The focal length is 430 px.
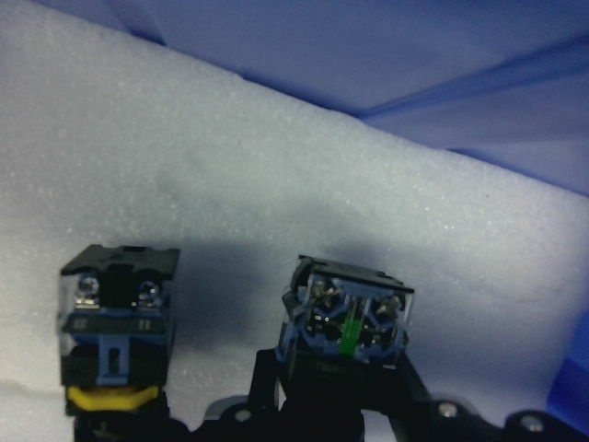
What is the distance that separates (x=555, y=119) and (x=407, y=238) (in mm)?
80

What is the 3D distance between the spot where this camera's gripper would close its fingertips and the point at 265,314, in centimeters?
3.3

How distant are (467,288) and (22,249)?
0.17 meters

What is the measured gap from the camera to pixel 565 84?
7.3cm

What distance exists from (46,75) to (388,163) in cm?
12.1

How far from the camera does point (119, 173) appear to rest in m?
0.15

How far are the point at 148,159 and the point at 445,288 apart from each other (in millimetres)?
123

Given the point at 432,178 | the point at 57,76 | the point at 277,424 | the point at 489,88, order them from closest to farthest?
the point at 489,88, the point at 277,424, the point at 57,76, the point at 432,178

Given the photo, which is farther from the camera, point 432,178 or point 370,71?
point 432,178

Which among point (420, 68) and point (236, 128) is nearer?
point (420, 68)

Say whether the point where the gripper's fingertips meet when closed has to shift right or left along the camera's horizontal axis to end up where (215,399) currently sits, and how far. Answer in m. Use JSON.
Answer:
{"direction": "left", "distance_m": 0.036}

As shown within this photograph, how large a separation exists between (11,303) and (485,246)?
177 millimetres

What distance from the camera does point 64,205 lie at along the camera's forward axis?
0.14 metres

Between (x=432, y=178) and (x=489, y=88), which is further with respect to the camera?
(x=432, y=178)

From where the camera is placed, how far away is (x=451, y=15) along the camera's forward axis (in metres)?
0.06

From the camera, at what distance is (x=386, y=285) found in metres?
0.13

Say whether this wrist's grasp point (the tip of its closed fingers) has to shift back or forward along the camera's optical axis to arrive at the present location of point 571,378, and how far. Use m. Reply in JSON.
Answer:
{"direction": "forward", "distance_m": 0.022}

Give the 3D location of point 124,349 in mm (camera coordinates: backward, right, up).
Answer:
(-120, -48, -36)

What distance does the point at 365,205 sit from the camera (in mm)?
161

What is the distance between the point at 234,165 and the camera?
151mm

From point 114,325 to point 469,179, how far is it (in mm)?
135

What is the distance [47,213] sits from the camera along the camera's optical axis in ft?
0.47

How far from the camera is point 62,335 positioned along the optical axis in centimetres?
11.7

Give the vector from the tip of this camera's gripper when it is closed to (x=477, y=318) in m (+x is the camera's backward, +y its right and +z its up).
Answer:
(-0.014, 0.061, 0.019)

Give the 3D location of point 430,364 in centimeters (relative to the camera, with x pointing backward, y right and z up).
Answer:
(-17.4, 5.4, -5.8)

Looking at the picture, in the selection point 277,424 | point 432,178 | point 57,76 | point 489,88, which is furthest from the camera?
point 432,178

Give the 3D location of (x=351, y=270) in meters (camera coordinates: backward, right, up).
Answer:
(-0.138, 0.018, -0.015)
